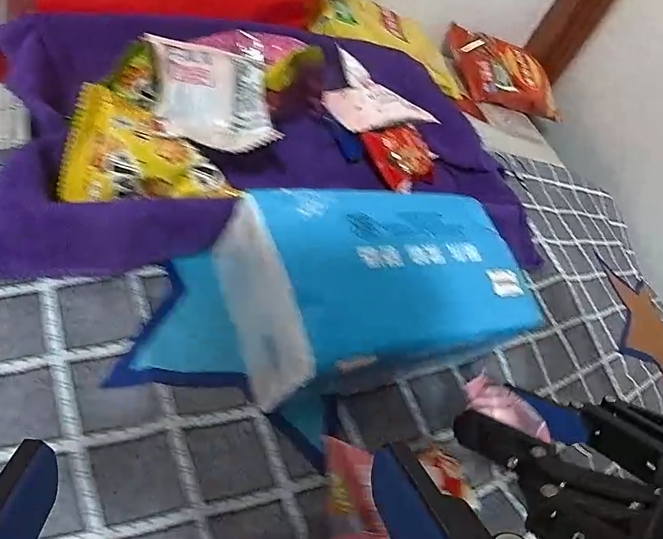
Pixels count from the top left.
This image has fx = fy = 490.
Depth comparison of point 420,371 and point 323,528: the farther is point 420,371.
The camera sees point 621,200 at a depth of 63.3 cm.
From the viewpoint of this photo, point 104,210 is 19.2 cm away.
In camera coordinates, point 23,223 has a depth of 17.8 cm.
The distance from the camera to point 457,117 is 39.8 cm.
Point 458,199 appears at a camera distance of 27.5 cm.
